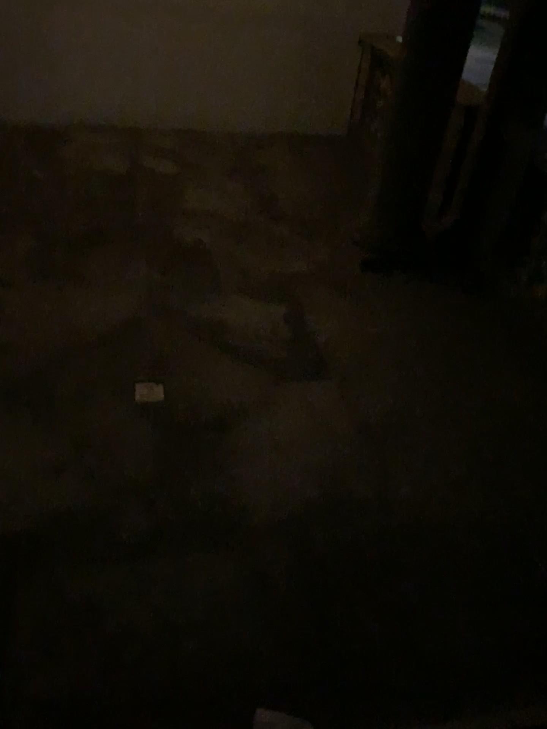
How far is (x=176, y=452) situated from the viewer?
270 centimetres

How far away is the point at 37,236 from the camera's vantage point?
13.7 ft

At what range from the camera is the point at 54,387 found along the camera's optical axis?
2.95 metres

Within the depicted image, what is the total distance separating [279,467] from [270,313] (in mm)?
1265

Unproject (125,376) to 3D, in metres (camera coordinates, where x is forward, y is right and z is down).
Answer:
(3.09, -0.75, 0.10)

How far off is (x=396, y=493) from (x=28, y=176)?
13.1 ft

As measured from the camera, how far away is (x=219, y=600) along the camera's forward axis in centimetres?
214

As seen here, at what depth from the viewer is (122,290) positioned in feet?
12.3

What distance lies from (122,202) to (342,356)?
2387 millimetres

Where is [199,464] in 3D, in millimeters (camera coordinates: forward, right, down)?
(2660, -322, 475)

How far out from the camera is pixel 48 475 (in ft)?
8.26

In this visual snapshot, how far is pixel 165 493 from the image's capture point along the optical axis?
8.24 feet

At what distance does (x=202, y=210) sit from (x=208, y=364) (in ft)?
6.46

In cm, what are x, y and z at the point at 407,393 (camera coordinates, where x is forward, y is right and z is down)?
(320, 72, 19)

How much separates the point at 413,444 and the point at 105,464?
143cm

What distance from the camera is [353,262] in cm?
436

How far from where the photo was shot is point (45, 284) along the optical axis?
3.71m
